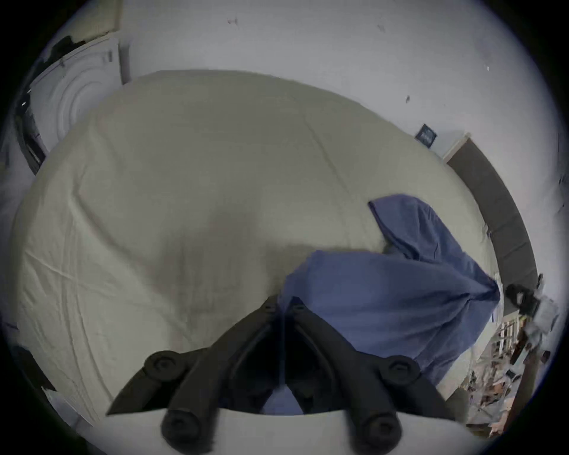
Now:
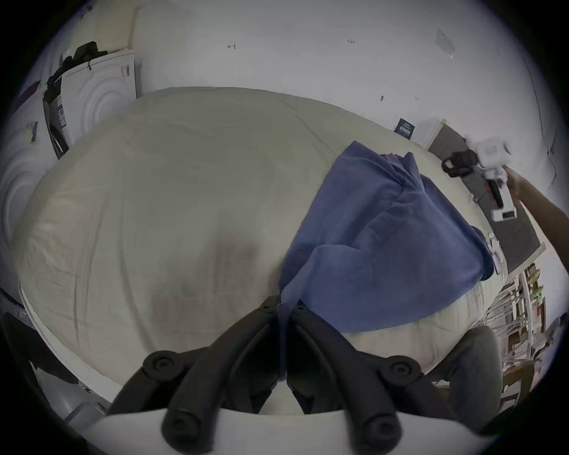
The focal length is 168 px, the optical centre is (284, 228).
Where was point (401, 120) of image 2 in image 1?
[424, 126]
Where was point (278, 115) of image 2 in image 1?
[276, 125]
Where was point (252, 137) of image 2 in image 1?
[224, 183]
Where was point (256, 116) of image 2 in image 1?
[243, 128]
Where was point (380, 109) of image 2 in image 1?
[403, 112]
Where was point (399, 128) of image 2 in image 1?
[421, 134]
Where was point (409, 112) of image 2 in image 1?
[433, 120]
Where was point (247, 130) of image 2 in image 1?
[220, 163]
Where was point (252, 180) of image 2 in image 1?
[213, 295]
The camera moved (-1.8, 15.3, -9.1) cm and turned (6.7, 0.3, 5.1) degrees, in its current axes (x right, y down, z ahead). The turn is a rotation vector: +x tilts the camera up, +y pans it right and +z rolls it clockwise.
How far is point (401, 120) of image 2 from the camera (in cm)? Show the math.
In image 1: (424, 126)
Lens distortion: too large to triangulate
Estimated depth ~ 88.4 cm
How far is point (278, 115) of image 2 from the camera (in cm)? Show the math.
In image 1: (276, 125)
Lens distortion: too large to triangulate
Estimated depth ~ 41.7 cm
